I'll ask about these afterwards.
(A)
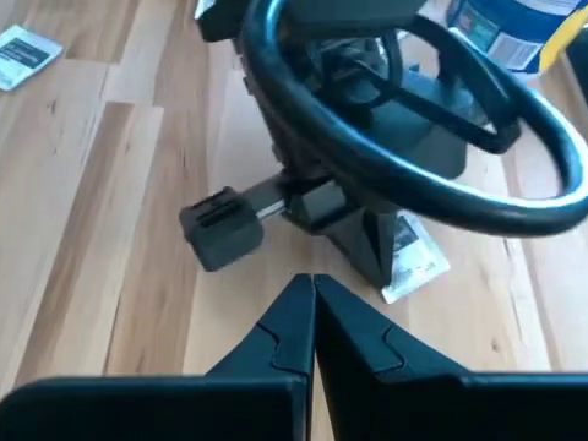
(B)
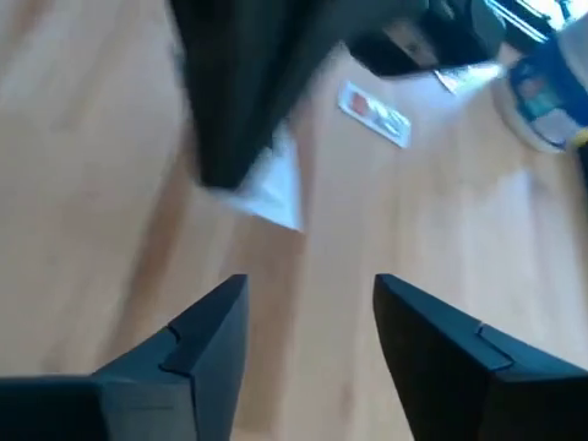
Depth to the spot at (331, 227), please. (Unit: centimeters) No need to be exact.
The spot at (331, 227) appears at a camera distance of 25 cm.
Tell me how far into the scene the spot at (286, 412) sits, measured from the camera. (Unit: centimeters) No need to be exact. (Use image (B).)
The depth of the spot at (286, 412) is 20 cm.
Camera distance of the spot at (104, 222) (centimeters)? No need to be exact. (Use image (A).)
The distance between the lens and the spot at (104, 222) is 25 cm.
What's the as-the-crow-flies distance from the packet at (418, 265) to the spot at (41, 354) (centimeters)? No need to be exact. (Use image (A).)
Between the packet at (418, 265) and the spot at (41, 354), the distance is 24 cm.
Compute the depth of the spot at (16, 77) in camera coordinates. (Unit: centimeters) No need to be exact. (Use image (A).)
The spot at (16, 77) lies at roughly 29 cm from the camera.
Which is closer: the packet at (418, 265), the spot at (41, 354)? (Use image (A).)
Comparing how far the packet at (418, 265) and the spot at (41, 354) are from the camera, the nearer is the spot at (41, 354).
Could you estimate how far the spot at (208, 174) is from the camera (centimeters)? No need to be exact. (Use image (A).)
The distance between the lens and the spot at (208, 174) is 28 cm.
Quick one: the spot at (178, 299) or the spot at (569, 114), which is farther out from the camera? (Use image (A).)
Between the spot at (178, 299) and the spot at (569, 114), the one that lies farther from the camera is the spot at (569, 114).
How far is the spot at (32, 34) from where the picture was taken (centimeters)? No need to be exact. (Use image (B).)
The distance between the lens and the spot at (32, 34) is 20 cm.
